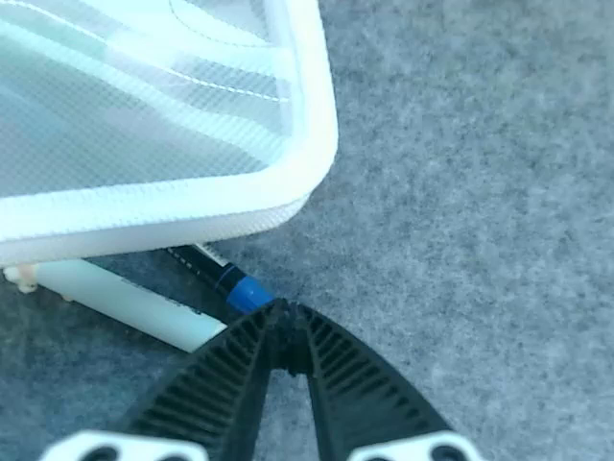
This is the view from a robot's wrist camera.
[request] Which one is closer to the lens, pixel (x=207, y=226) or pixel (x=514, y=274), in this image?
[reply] pixel (x=207, y=226)
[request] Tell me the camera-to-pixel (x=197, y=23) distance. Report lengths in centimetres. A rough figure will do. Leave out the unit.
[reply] 15
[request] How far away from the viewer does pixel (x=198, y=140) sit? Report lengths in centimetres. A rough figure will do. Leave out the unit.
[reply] 14
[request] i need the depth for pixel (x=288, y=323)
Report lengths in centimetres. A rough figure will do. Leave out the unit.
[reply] 12
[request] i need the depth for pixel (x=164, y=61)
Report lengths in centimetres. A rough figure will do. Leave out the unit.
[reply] 15
